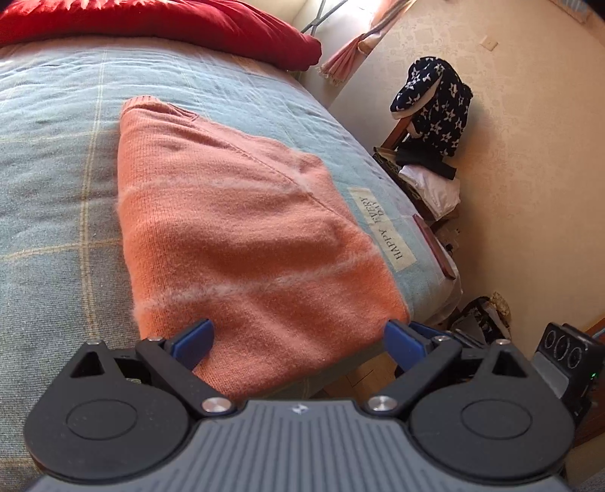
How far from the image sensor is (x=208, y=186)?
0.697ft

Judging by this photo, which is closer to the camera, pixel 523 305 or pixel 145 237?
pixel 145 237

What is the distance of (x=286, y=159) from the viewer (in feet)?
1.091

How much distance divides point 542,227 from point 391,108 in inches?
38.71

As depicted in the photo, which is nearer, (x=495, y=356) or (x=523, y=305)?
(x=495, y=356)

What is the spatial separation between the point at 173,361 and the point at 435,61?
1.396 meters

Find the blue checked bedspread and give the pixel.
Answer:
(56, 189)

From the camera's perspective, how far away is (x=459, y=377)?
83 mm

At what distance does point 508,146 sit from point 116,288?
1660mm

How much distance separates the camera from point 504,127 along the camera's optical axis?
110.3cm

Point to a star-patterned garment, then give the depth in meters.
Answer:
(434, 106), 1.045 meters

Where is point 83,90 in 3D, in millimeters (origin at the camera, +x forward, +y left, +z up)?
(259, 309, 235)

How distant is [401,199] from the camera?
0.617 m

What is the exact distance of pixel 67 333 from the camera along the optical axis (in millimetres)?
135

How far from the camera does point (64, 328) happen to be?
136mm

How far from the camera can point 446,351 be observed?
8.2cm

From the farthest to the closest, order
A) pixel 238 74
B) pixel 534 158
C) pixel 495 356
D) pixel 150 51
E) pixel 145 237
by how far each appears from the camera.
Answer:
pixel 534 158 → pixel 238 74 → pixel 150 51 → pixel 145 237 → pixel 495 356

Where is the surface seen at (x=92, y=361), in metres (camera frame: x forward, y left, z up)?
(0.072, 0.071, -0.036)

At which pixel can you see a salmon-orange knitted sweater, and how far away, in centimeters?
(242, 226), 20.9 centimeters

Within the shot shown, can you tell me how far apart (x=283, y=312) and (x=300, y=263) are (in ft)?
0.156
